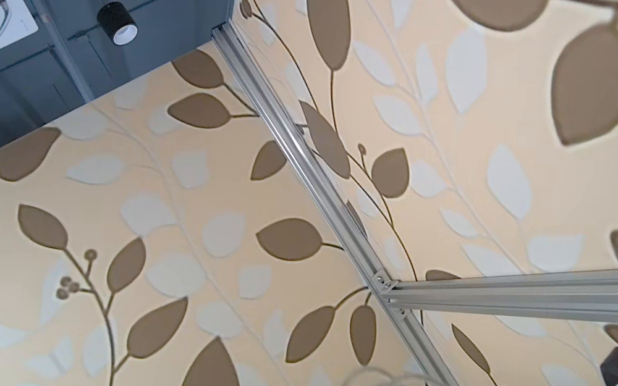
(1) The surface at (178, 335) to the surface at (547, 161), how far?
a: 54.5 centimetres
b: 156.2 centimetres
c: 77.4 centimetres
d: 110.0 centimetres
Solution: a
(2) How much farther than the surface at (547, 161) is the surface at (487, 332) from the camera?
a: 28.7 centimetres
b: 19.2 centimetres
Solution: b
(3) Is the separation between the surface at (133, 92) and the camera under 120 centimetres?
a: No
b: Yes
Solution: b
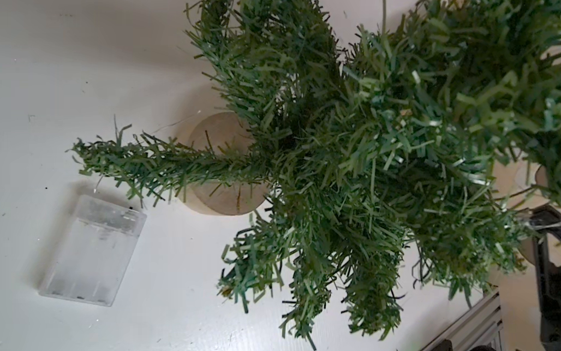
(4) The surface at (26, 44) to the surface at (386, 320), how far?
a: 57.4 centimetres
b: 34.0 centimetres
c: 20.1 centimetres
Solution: b
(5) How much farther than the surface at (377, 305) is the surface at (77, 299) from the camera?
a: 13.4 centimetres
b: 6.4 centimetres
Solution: a
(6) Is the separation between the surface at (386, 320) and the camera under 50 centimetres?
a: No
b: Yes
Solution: b
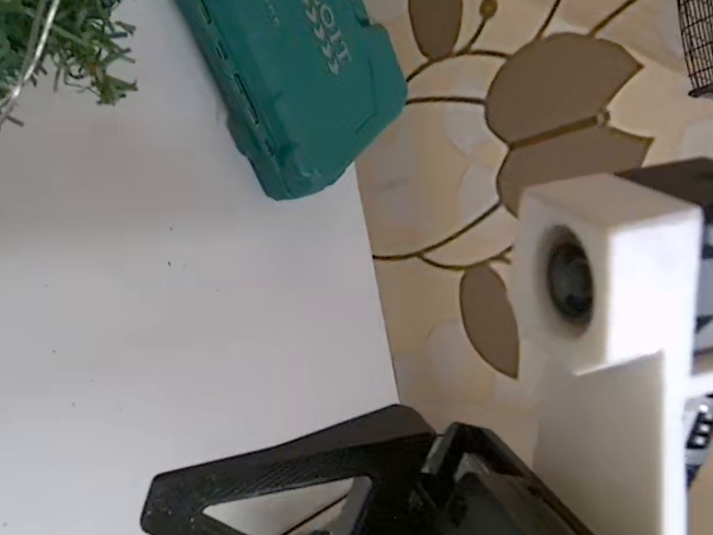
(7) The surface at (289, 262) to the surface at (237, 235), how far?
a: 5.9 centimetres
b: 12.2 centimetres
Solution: a
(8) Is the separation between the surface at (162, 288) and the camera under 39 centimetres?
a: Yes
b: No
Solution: b
